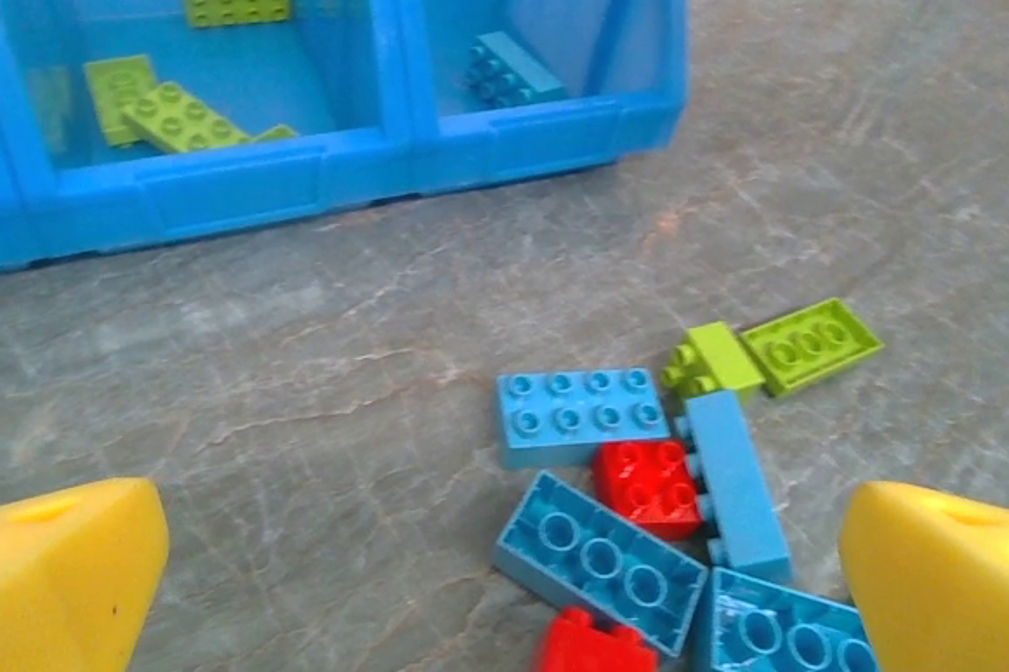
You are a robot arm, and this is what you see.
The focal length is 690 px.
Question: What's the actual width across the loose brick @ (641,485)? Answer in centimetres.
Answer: about 3.6 cm

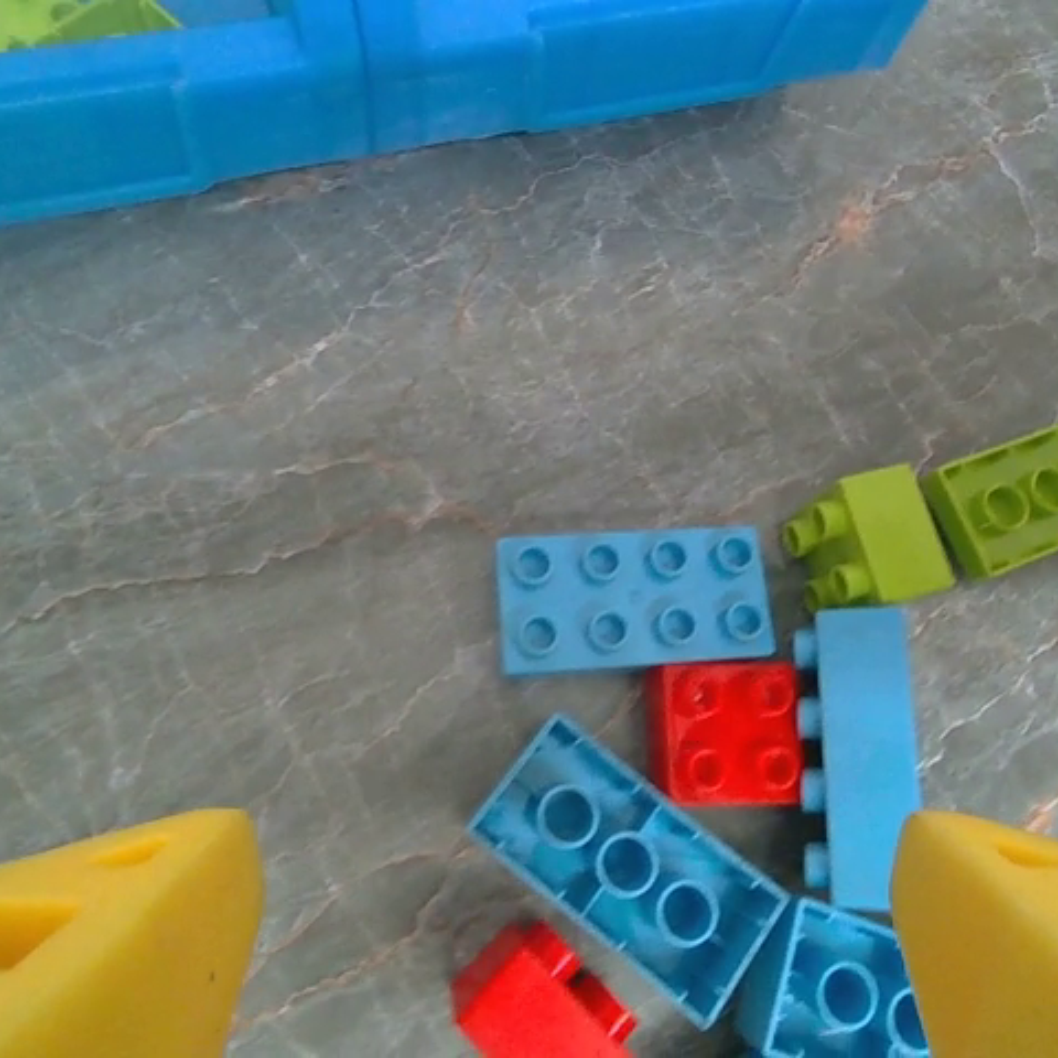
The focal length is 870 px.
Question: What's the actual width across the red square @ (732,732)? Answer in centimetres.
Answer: about 3.4 cm

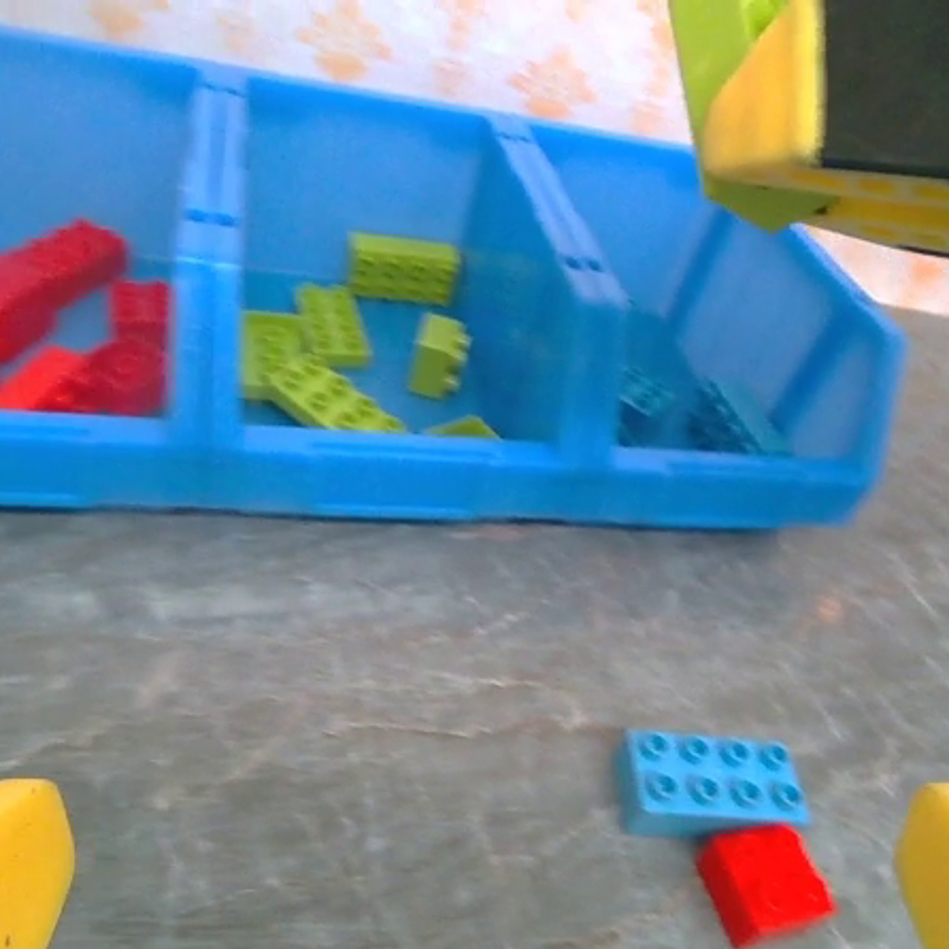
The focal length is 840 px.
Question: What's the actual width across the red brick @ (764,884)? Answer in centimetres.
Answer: about 3.6 cm

